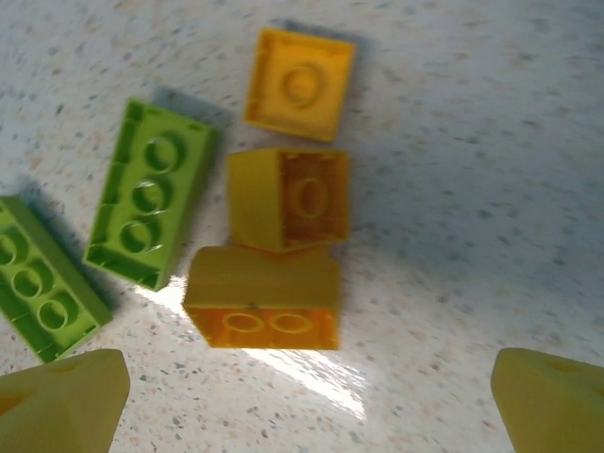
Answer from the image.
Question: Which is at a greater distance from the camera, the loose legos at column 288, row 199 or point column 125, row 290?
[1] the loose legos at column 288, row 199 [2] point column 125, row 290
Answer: [2]

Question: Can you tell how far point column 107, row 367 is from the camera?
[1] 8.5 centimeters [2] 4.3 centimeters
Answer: [1]

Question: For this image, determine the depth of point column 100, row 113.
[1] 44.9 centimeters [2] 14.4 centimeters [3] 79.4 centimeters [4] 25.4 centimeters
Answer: [2]

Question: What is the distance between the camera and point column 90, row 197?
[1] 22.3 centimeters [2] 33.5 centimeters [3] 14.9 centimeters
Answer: [3]

